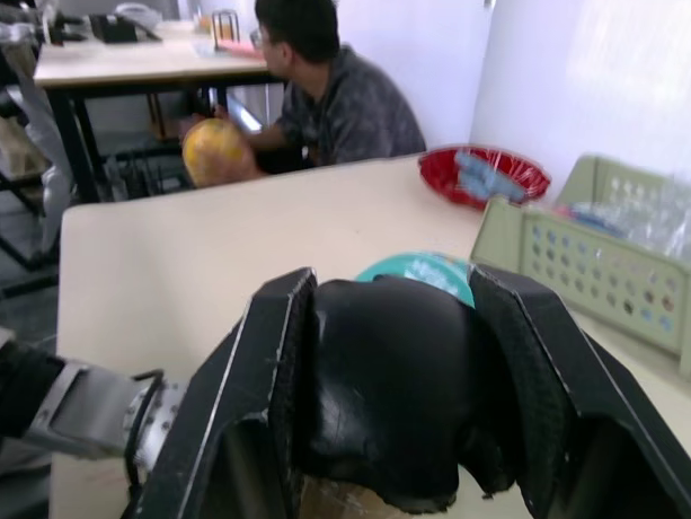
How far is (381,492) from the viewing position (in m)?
0.065

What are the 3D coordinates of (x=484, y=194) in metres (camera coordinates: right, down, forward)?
(0.229, -0.108, 0.719)

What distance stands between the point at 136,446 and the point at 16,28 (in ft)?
5.554

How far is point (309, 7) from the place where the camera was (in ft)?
3.365

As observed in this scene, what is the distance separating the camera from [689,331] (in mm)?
430

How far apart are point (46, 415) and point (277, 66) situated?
3.374 ft

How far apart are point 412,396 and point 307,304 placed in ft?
0.094

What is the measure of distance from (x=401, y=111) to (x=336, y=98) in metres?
0.177

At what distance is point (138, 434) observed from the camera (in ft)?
0.992

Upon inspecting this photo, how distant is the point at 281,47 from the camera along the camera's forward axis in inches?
42.48

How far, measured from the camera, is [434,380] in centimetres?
7.0

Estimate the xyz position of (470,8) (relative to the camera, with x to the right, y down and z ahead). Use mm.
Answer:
(294, -589, 1005)

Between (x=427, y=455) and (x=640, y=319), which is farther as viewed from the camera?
(x=640, y=319)

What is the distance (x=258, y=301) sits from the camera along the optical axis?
0.251 feet

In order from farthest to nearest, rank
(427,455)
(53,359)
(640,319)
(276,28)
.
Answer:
(276,28)
(640,319)
(53,359)
(427,455)

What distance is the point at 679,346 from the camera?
44.7 cm

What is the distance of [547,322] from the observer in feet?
0.222

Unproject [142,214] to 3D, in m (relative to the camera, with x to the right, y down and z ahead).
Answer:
(-0.335, -0.074, 0.725)

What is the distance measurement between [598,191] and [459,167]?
0.253 meters

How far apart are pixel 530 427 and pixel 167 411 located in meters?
0.300

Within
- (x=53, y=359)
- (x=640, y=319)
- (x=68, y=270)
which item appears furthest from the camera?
(x=68, y=270)

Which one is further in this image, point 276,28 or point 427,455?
point 276,28

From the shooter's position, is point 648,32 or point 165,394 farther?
point 648,32
